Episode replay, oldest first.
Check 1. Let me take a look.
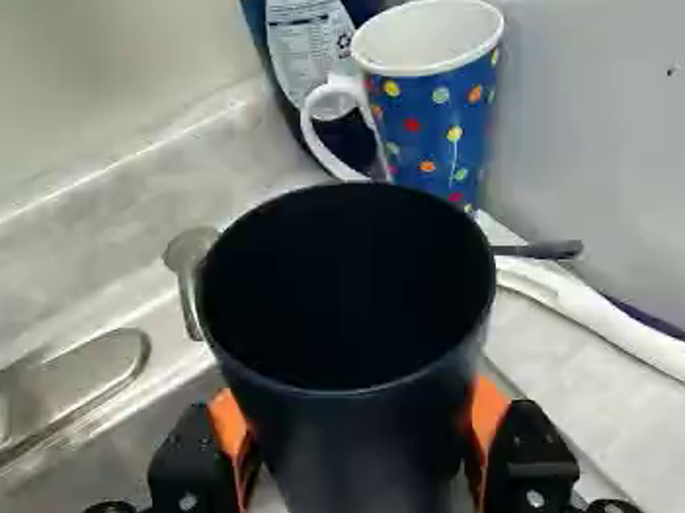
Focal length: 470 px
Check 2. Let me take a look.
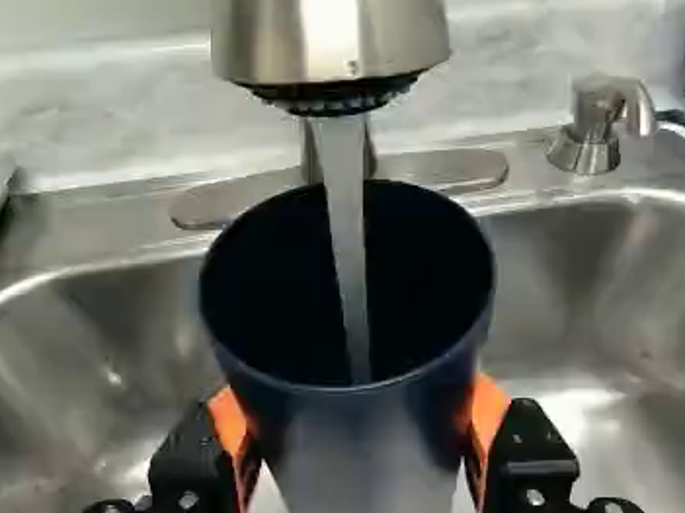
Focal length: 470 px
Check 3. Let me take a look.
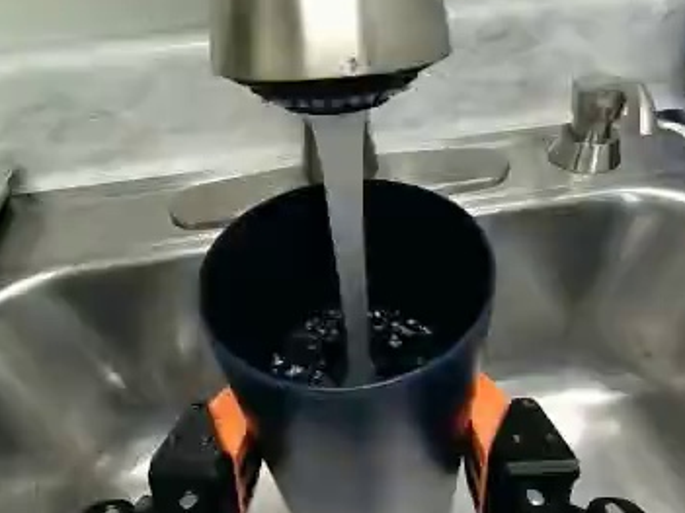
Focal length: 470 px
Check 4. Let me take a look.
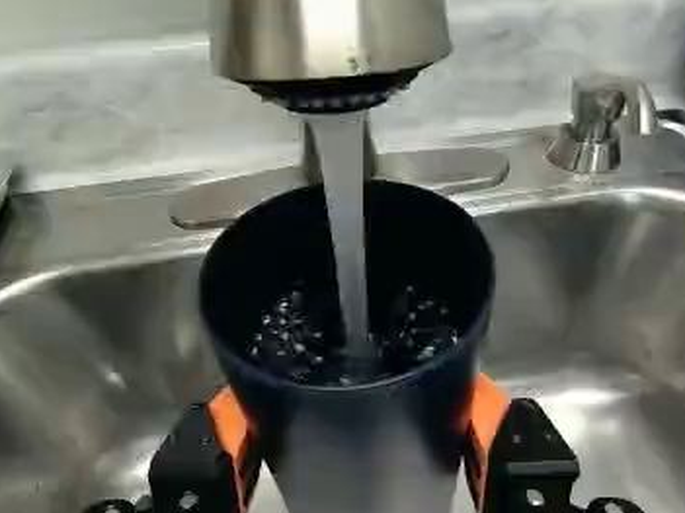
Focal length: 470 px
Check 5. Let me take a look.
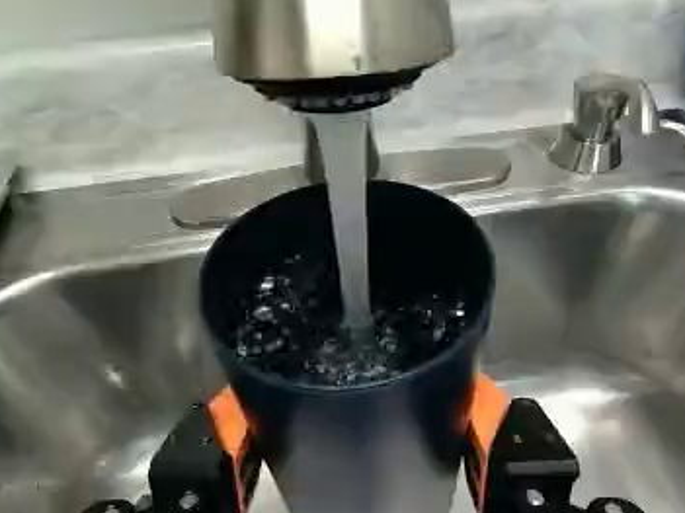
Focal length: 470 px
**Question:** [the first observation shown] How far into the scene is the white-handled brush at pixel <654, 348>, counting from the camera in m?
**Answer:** 0.253

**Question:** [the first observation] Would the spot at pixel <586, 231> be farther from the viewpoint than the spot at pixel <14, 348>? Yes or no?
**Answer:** no

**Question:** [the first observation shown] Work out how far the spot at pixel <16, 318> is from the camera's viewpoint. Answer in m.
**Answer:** 0.369

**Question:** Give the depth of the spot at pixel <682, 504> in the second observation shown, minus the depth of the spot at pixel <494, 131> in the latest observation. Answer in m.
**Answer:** -0.097

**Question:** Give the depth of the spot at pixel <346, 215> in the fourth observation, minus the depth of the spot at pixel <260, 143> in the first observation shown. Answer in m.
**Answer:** -0.285

